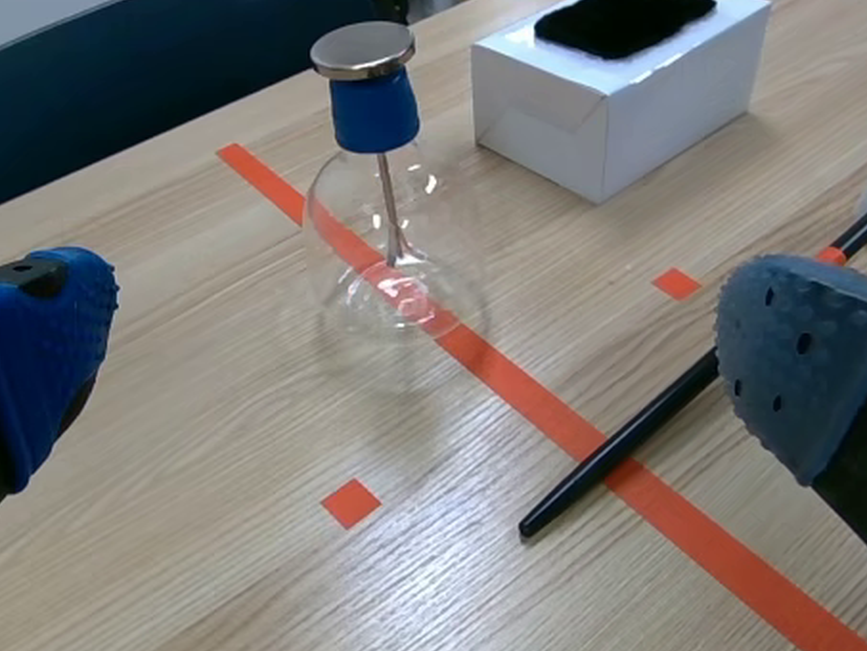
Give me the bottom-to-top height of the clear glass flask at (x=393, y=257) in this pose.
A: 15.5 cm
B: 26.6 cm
A
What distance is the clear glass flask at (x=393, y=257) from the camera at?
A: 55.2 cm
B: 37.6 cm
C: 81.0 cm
B
